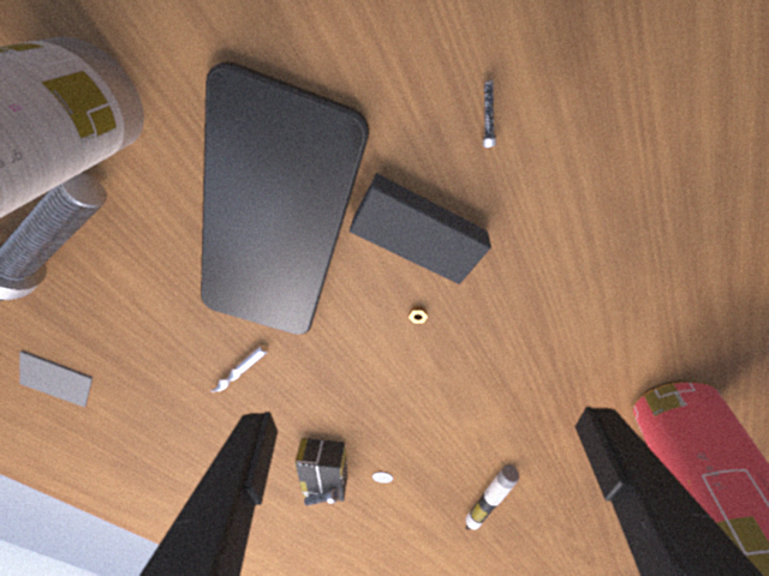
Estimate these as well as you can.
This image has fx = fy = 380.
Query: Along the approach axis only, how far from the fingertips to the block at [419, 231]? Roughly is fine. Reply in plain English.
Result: The block at [419, 231] lies ahead of the gripper tips, along the gripper axis, by 4 in.
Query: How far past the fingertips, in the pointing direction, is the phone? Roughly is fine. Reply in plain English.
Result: For the fingertips to be even with the phone, the arm must advance 4 in.
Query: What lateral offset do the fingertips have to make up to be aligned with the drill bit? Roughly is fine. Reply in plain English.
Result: The off-center distance of the drill bit from the gripper centerline is 5 in left.
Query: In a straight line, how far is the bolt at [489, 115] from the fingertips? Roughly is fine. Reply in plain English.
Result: Measured from the fingertips, the bolt at [489, 115] is 5 in away.
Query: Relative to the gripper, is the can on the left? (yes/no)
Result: No.
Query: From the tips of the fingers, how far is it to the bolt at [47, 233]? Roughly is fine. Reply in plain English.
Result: The Euclidean distance from the gripper fingertips to the bolt at [47, 233] is 8 in.
